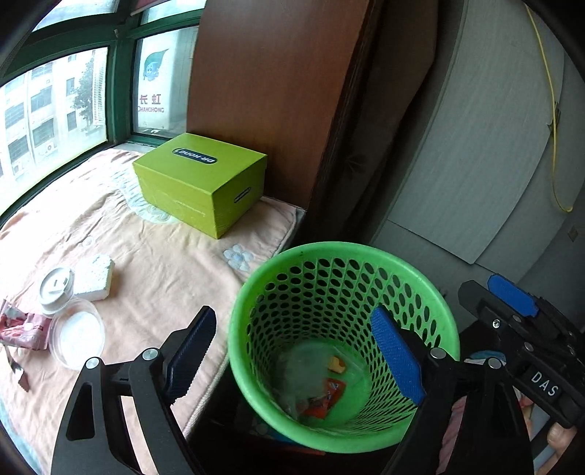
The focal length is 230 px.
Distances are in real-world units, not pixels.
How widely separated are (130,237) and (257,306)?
237 mm

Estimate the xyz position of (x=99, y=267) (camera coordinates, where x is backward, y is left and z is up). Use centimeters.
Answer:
(-21.7, 25.5, -2.4)

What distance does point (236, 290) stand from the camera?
10.65 inches

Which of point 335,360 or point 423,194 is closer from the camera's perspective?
point 335,360

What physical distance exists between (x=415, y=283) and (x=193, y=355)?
292 millimetres

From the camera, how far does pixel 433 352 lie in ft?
0.224

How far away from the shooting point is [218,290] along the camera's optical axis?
0.267 metres

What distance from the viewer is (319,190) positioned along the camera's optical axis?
16.67 inches

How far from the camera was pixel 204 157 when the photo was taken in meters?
0.324

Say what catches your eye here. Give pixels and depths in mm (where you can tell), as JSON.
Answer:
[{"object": "white lid", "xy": [57, 289]}, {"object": "pink wrapper", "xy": [22, 327]}, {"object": "green shoe box", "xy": [201, 183], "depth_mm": 278}, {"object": "white foam block", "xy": [94, 277]}, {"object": "peach blanket", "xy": [154, 263], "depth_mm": 274}, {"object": "green perforated waste basket", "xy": [311, 256], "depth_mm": 318}]

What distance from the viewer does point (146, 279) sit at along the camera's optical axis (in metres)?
0.253

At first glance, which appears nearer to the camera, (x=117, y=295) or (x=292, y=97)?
(x=117, y=295)

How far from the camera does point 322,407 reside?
318mm

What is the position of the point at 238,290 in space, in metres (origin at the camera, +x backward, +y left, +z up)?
(-0.271, 0.066, -0.052)

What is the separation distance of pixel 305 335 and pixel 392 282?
0.664ft

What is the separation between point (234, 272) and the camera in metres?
0.292

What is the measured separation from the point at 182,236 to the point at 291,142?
0.238m

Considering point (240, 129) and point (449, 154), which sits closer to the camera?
point (240, 129)
